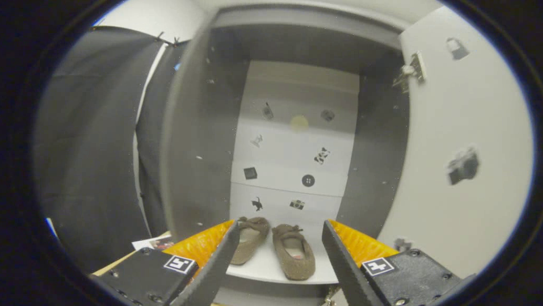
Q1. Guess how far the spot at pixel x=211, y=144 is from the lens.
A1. 33.1cm from the camera.

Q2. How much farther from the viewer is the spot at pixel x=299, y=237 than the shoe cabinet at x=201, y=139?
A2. The spot at pixel x=299, y=237 sits 6.7cm further back.

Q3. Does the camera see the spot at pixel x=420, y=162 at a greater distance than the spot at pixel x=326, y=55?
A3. nope

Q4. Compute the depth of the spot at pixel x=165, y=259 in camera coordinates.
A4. Roughly 6.2cm.

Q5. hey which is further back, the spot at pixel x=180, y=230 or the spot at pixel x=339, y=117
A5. The spot at pixel x=339, y=117, by depth.

